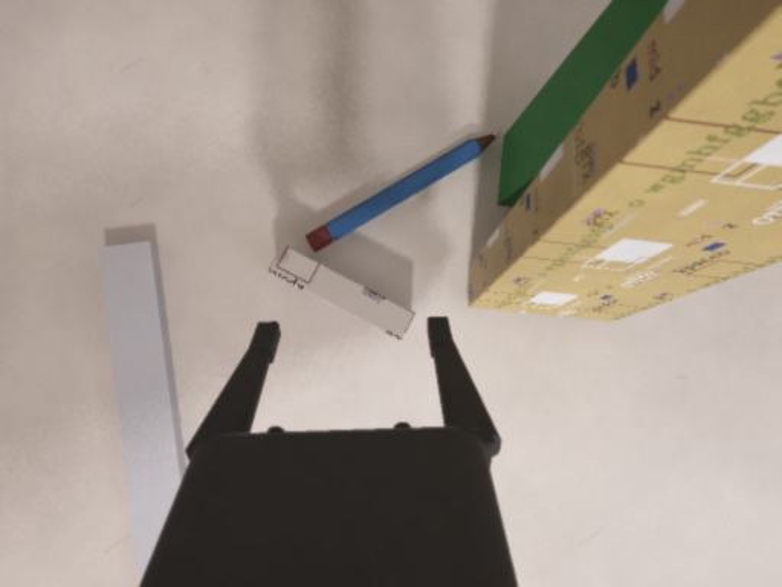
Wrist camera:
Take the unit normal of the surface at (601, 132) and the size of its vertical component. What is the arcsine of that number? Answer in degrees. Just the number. 0
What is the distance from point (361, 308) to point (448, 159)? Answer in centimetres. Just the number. 9.0
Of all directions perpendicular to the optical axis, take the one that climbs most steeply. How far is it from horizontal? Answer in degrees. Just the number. 3
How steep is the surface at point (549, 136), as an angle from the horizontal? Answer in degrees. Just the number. 90
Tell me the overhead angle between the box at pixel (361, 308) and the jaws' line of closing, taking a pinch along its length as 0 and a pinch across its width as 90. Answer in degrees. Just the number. 29
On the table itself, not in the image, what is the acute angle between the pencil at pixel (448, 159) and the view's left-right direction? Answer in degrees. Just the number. 31
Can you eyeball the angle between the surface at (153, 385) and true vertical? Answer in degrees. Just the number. 90
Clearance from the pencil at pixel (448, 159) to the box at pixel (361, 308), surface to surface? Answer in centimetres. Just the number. 0.4
